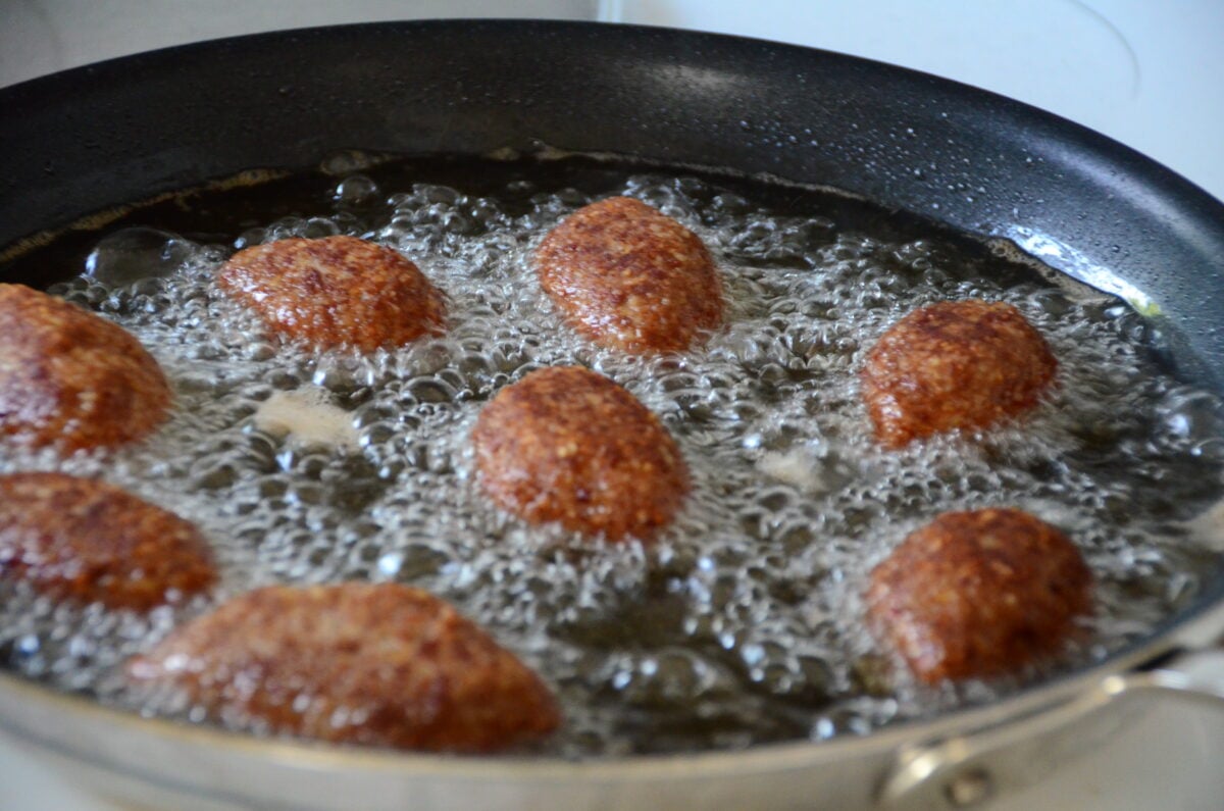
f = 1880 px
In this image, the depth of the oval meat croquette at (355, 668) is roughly 351 millimeters.
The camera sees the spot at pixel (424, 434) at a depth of 452 millimeters.
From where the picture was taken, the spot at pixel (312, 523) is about 422 millimeters away.
